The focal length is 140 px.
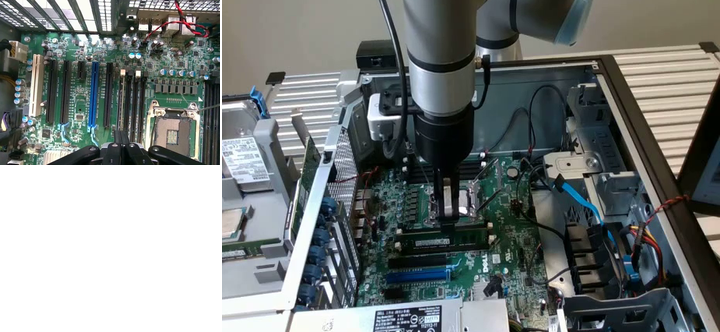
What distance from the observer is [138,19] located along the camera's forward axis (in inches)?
7.28

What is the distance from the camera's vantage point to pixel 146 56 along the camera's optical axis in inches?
7.81

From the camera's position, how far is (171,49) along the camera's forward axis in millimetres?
197

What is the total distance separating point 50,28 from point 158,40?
0.159 metres

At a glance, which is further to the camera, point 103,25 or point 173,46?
point 173,46

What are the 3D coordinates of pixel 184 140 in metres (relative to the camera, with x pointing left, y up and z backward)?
(-0.108, -0.081, -0.192)

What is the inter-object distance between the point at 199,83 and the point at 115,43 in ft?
0.450

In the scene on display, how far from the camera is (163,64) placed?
0.197 m

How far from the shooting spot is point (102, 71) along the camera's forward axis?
199mm

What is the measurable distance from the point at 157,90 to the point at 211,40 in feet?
0.362

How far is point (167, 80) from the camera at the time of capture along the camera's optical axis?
19.6 centimetres

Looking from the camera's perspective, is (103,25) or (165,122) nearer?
(103,25)

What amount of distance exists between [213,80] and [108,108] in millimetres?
148

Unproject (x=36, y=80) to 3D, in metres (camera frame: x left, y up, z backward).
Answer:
(0.100, 0.005, -0.185)

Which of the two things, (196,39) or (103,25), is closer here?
(103,25)

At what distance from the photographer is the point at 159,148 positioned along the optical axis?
0.318 ft

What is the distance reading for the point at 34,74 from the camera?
18.5cm

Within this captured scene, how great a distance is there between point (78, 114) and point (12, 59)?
0.124m

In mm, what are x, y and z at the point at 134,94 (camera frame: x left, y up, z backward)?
(-36, -16, -194)

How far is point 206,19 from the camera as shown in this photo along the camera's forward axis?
17.5 centimetres

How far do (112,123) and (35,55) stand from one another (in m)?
0.143
